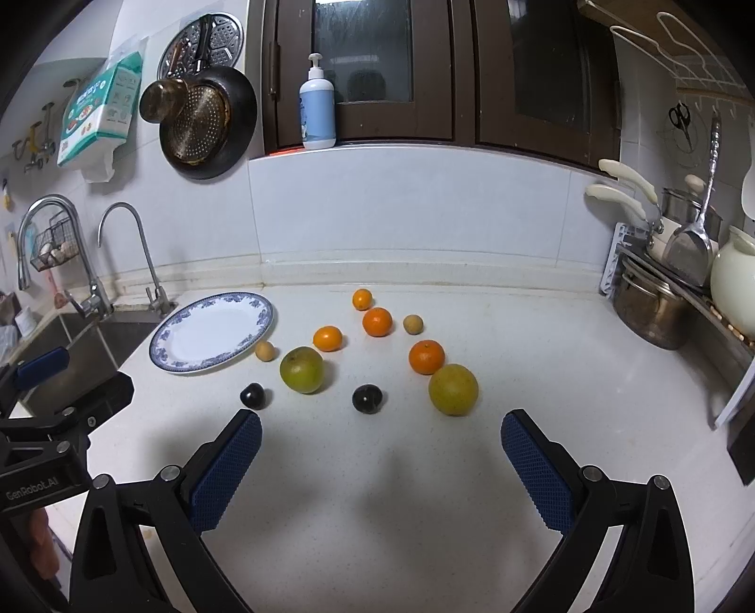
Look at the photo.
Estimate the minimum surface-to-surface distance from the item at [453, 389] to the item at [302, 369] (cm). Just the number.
11.0
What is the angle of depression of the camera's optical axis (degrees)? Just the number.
30
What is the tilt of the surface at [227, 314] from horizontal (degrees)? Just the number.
4
